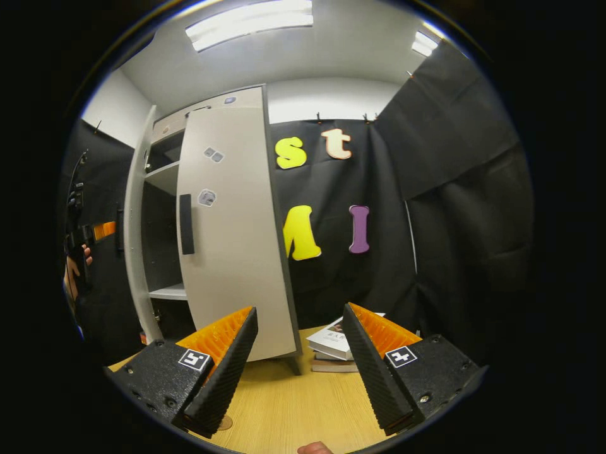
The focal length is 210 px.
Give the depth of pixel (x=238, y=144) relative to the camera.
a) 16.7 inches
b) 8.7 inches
a

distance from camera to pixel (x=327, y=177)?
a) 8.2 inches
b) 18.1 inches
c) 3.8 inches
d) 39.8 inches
d

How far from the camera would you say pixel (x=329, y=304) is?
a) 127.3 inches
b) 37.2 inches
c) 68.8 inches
b

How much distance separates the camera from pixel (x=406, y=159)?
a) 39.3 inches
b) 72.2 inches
a

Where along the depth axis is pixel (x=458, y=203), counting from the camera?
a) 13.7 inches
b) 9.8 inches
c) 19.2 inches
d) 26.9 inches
d

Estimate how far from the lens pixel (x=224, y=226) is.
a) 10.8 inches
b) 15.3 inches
b

